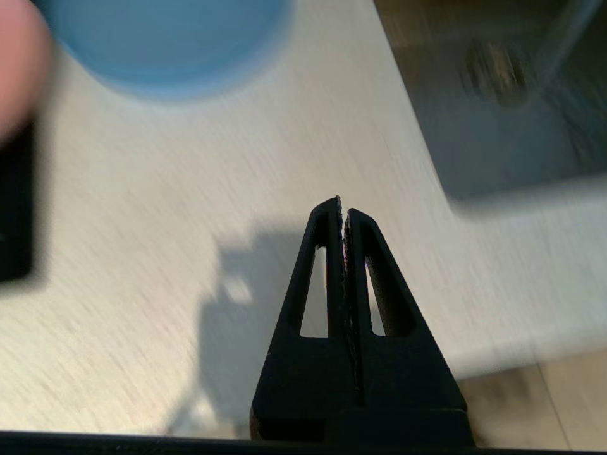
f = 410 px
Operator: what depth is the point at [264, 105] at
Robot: about 12.4 in
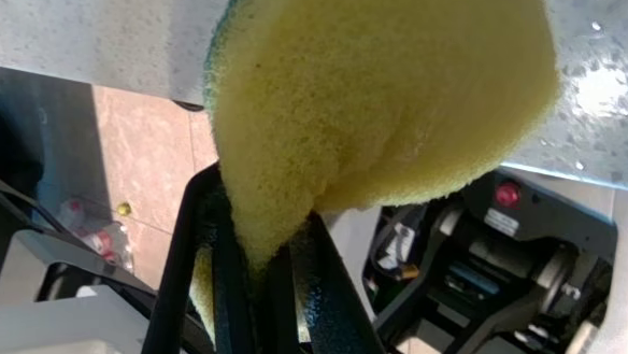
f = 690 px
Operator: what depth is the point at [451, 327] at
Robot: about 41.0 in
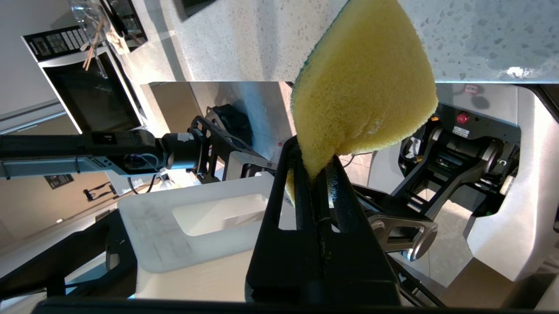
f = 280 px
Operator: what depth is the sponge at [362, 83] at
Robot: about 4.3 in
